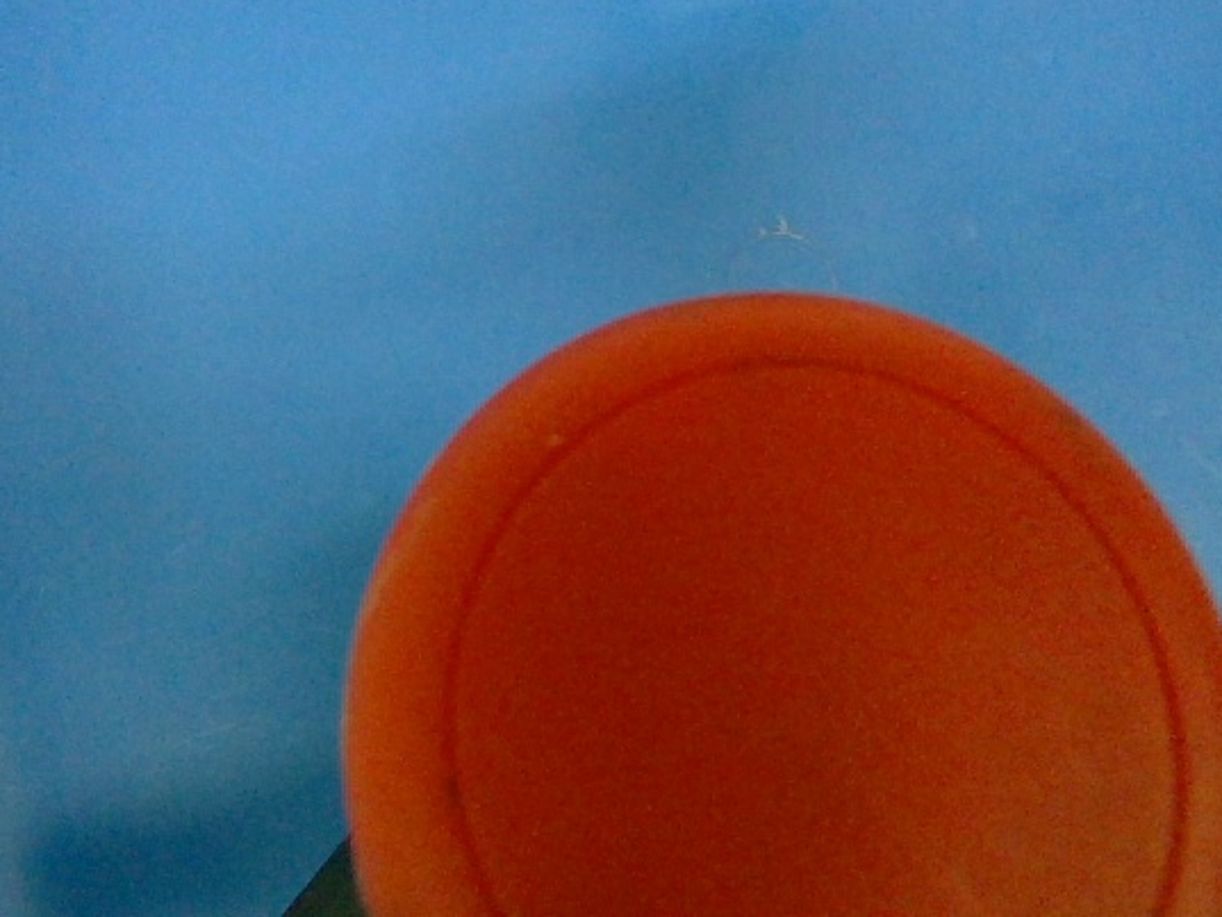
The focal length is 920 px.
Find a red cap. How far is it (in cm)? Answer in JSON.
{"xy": [806, 620], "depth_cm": 6.4}
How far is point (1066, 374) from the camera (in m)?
0.136
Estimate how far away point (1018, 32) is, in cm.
15.3
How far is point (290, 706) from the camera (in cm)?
10.9
